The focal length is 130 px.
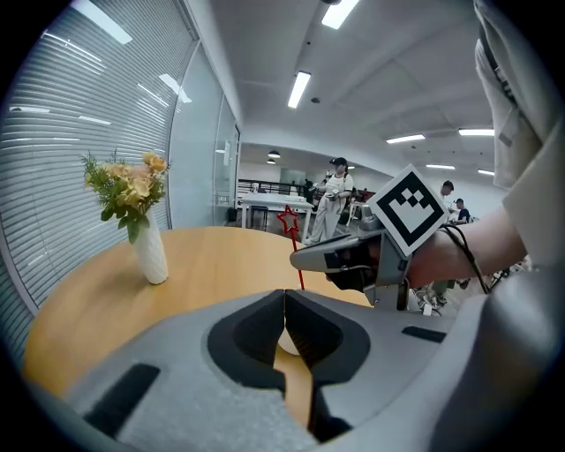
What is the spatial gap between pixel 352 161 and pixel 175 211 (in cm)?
499.4

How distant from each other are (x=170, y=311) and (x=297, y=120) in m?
4.590

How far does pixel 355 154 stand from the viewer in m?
3.934

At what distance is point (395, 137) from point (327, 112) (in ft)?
8.526

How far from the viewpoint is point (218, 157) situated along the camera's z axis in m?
1.983

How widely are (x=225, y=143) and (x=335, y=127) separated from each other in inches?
134.04

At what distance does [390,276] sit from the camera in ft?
0.416

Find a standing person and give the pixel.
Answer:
[334, 190]

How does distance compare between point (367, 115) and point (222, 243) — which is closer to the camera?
point (222, 243)

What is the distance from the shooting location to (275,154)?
14.899 ft

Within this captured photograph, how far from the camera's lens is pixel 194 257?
16.23 inches

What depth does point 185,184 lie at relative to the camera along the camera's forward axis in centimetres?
114.7

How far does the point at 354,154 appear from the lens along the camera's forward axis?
3.946 meters

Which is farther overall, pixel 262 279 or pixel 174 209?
pixel 174 209

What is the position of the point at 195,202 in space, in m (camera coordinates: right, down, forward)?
(-1.046, -0.268, 1.418)

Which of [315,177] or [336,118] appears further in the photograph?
[315,177]

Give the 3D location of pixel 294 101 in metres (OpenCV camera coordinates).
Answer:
(0.237, -2.593, 2.185)

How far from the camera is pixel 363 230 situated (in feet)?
0.485
